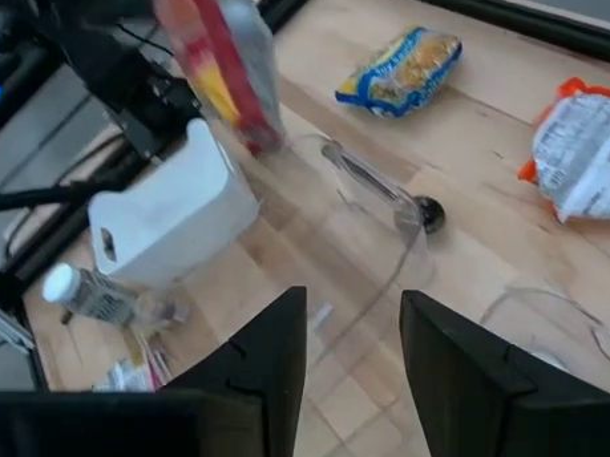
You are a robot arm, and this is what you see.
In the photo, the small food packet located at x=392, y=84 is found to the right of the gripper.
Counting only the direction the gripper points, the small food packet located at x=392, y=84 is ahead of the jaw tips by 16.3 inches.
